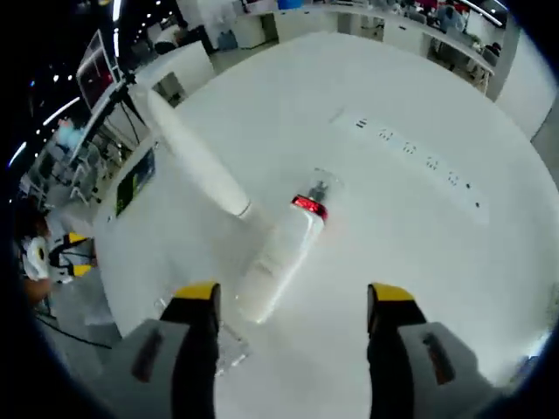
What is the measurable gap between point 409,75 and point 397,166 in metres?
0.346

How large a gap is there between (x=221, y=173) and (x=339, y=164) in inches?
6.00

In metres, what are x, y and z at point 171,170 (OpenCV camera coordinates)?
(-0.221, -0.063, 0.281)

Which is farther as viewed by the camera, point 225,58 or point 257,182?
point 225,58

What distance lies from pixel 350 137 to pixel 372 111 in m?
0.084

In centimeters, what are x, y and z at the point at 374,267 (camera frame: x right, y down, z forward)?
(8.6, 6.6, 17.0)

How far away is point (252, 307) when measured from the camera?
0.529ft

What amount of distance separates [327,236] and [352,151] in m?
0.122

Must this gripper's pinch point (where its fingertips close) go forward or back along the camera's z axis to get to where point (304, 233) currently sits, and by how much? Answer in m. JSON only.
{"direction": "forward", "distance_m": 0.032}

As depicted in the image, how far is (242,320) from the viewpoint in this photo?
16.7cm

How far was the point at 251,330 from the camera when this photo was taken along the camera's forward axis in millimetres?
161

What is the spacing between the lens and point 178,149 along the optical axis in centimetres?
9.4

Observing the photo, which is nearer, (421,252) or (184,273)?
(421,252)

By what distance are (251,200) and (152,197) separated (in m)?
0.208

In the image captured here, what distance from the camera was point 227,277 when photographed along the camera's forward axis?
7.47 inches

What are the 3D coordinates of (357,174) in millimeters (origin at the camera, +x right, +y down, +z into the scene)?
(83, -38, 218)

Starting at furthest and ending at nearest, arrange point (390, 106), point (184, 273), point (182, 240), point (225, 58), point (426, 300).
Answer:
point (225, 58)
point (390, 106)
point (182, 240)
point (184, 273)
point (426, 300)

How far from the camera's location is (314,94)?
0.301 metres

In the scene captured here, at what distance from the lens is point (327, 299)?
165mm

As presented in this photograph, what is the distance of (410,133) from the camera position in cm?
23.4

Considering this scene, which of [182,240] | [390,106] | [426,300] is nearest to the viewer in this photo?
[426,300]

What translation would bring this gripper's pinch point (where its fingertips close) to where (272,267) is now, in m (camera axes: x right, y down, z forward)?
(-0.029, 0.000, 0.026)

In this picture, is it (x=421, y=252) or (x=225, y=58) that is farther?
(x=225, y=58)

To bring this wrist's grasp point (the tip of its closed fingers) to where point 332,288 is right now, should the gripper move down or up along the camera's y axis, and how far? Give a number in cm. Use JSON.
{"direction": "down", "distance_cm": 3.0}

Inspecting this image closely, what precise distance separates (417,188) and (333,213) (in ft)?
0.392

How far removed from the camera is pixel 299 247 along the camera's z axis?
0.157 metres

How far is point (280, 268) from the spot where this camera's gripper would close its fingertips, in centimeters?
3.2
